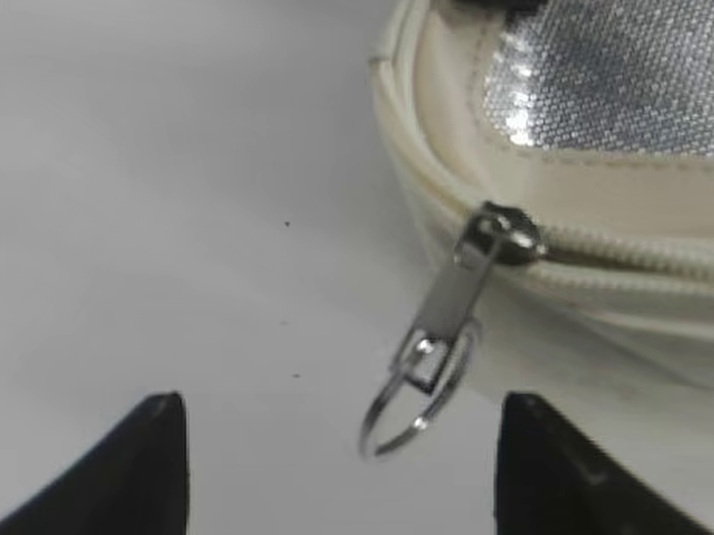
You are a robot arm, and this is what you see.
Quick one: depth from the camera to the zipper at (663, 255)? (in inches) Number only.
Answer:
4.1
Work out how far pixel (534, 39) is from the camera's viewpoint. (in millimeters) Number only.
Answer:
121
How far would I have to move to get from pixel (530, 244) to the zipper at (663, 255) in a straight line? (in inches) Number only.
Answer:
0.7
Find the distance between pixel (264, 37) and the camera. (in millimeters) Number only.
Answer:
305
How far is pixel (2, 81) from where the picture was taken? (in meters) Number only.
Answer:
0.325
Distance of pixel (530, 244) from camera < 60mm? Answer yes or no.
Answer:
No
